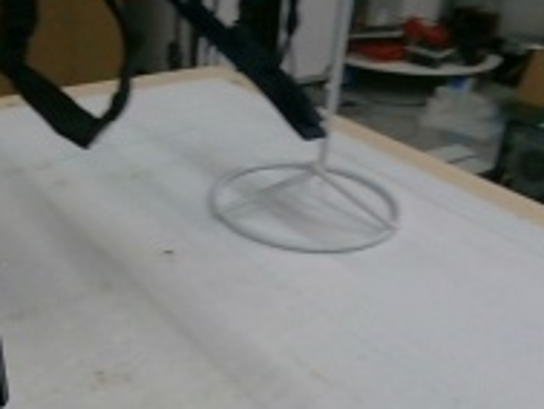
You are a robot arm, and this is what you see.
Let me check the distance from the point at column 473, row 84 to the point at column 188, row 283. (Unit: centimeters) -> About 298.6 centimeters.
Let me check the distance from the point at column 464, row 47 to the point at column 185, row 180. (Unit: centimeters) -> About 288.3 centimeters.
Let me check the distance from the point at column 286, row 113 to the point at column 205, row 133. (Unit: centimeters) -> About 21.9 centimeters.
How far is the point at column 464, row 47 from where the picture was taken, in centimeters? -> About 310.2 centimeters.
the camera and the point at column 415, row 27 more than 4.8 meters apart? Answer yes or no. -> No.
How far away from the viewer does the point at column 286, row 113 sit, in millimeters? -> About 367 millimeters.
